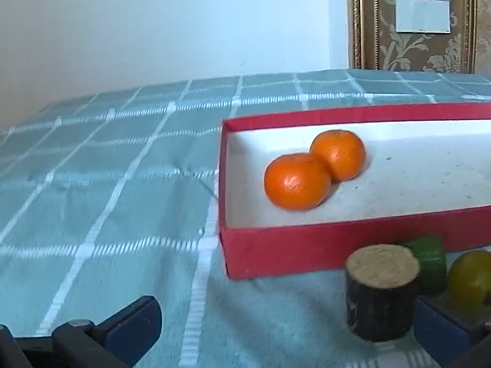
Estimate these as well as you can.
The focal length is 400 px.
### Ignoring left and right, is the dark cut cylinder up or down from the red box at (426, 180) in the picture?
down

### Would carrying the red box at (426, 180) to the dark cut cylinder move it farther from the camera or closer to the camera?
closer

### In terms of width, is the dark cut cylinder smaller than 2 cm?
no

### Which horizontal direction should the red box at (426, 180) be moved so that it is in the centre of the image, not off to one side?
left

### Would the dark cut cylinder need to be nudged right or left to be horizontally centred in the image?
left

